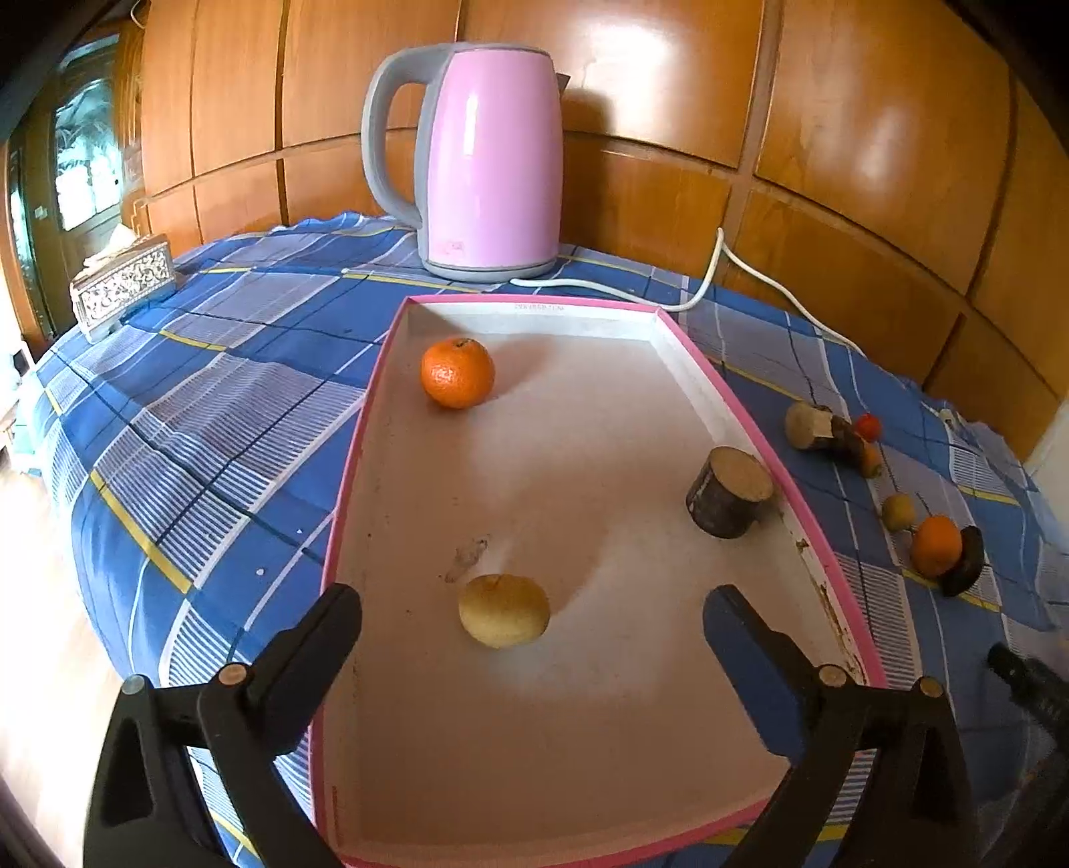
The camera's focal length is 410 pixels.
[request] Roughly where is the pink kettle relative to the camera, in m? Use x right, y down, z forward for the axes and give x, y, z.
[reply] [-0.041, -0.222, 0.315]
